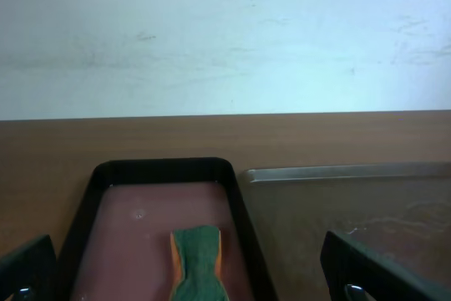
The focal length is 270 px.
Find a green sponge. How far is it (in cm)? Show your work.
Position in the image: (195, 242)
Opposite edges: (174, 263), (220, 263)
Apparent size = 220 − 174 = 46 px
Physical size ≈ 4.4 cm
Depth = focal length × physical size / apparent size = 270 × 4.4 / 46 = 25.8 cm
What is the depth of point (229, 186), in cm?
37.1
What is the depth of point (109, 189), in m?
0.383
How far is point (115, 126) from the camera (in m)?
0.574
